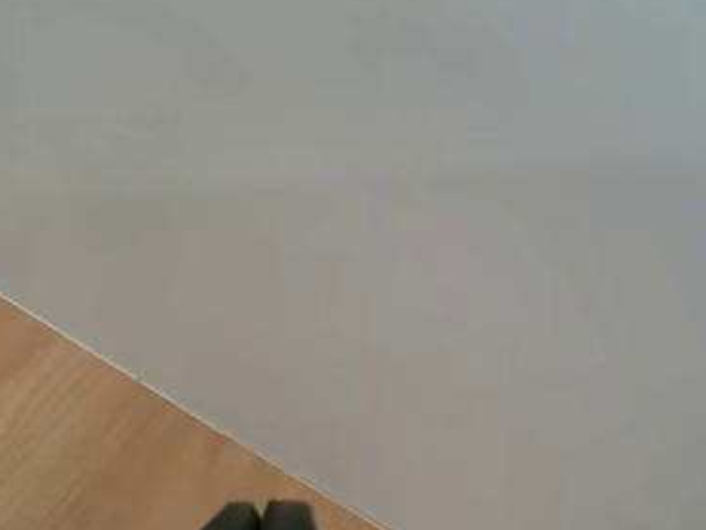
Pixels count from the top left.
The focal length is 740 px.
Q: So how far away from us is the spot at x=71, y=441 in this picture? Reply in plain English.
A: The spot at x=71, y=441 lies at roughly 46.7 centimeters from the camera.
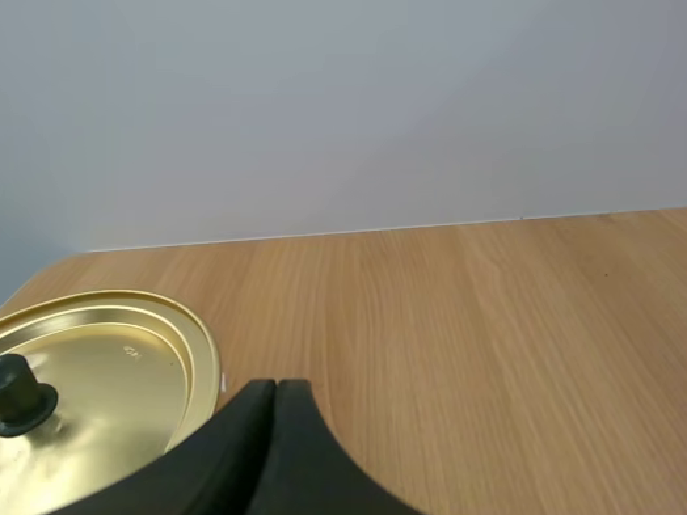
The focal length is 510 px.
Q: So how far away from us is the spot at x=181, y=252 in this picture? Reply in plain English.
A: The spot at x=181, y=252 lies at roughly 50.8 centimeters from the camera.
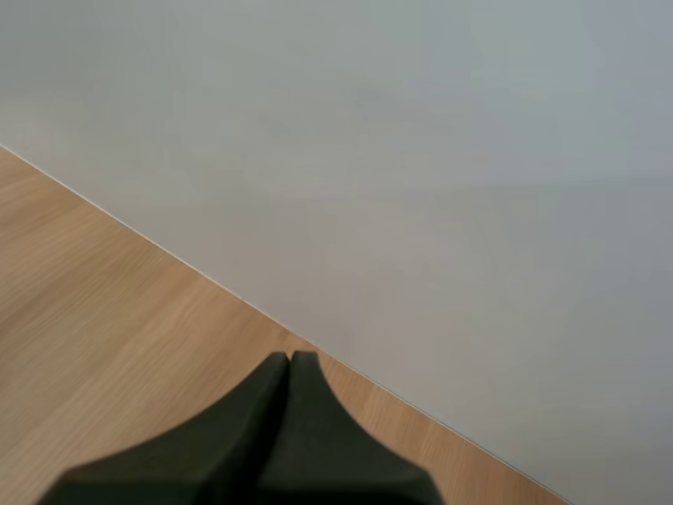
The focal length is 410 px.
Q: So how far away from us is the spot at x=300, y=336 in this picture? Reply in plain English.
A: The spot at x=300, y=336 lies at roughly 53.4 centimeters from the camera.
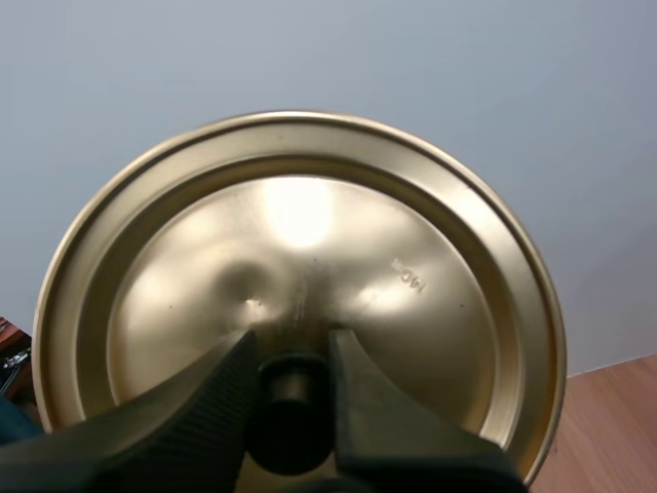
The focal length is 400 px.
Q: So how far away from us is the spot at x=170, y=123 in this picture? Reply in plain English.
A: The spot at x=170, y=123 lies at roughly 33.9 centimeters from the camera.
